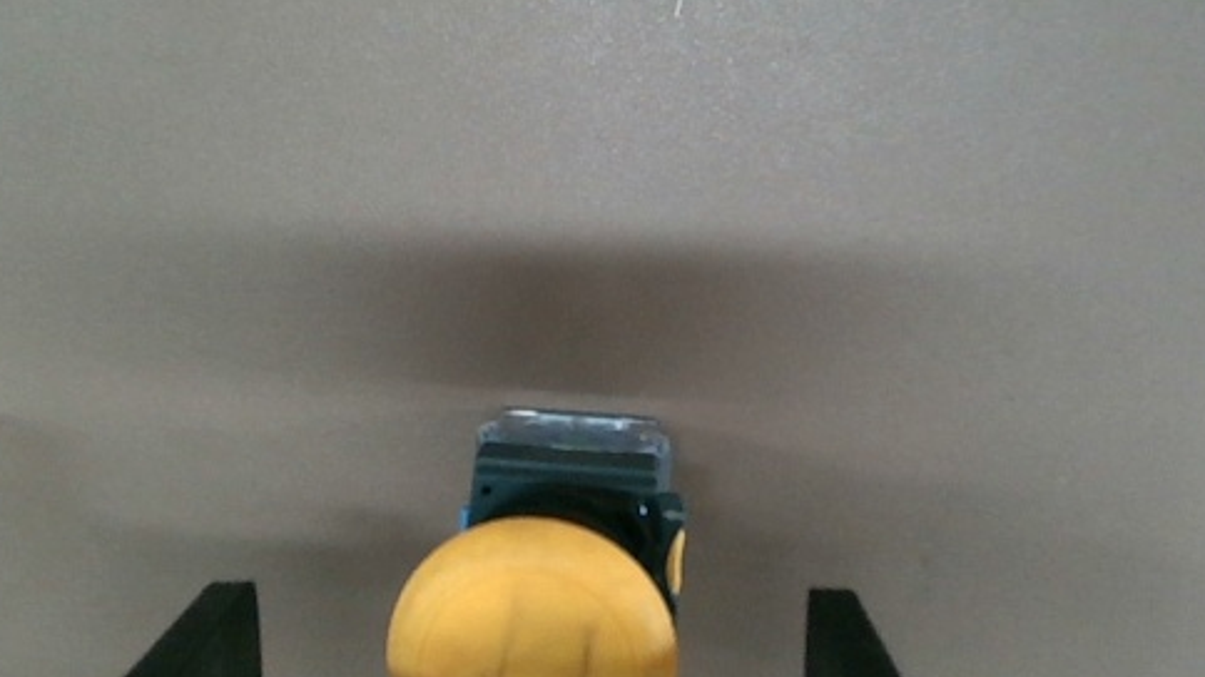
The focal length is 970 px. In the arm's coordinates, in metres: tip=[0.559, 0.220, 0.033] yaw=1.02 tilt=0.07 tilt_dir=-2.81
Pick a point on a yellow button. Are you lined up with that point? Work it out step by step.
Yellow button: pixel (531, 658)
Going straight down, the gripper lands at: (542, 615)
Gap right in the image ≈ 0.003 m
Gap up in the image ≈ 0.012 m, after correcting for the viewing angle (in raw pixels, the point is below the landing spot)
Image right, in the arm's axes = (cos(yaw), sin(yaw)) = (cos(1.02), sin(1.02)) = (0.523, 0.852)
Image up, in the arm's axes = (-sin(yaw), cos(yaw)) = (-0.852, 0.523)
Move = gap right × image right + gap up × image up = 0.003 × (0.523, 0.852) + 0.012 × (-0.852, 0.523) = (-0.009, 0.009) m
Goal = tip + move = (0.559, 0.220) + (-0.009, 0.009) = (0.550, 0.229) m
Length of the move = √((-0.009)² + 0.009²) = 0.013 m
Lined up (within 0.02 m)? 0.013 < 0.02, so yes
